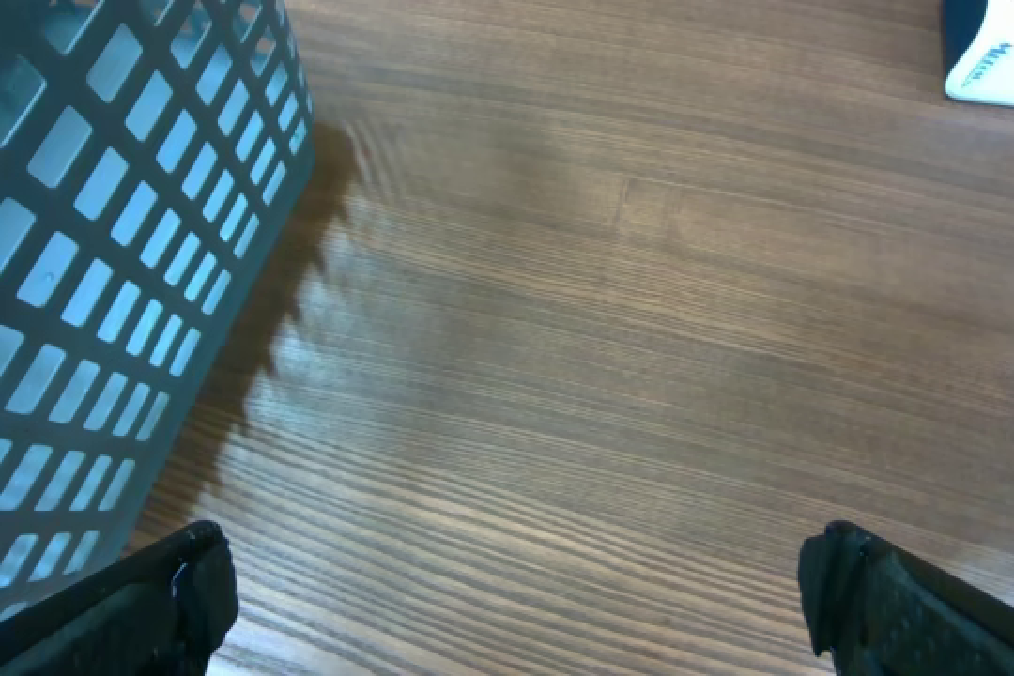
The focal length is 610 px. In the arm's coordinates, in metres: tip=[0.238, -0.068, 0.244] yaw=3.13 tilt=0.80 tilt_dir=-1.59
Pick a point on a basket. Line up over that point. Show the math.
Basket: pixel (119, 111)
Going straight down, the gripper lands at: (519, 556)
Offset right in the picture: about -0.148 m
Offset up in the picture: about 0.149 m
Picture right, in the arm's axes = (cos(yaw), sin(yaw)) = (cos(3.13), sin(3.13)) = (-1.000, 0.012)
Picture up, in the arm's axes = (-sin(yaw), cos(yaw)) = (-0.012, -1.000)
Move = offset right * picture right + offset up * picture up = -0.148 * (-1.000, 0.012) + 0.149 * (-0.012, -1.000) = (0.146, -0.151) m
Goal = tip + move = (0.238, -0.068) + (0.146, -0.151) = (0.384, -0.219) m
Distance to move = sqrt(0.146^2 + (-0.151)^2) = 0.210 m
Lined up before the move (within 0.02 m)? 0.210 >= 0.02, so no
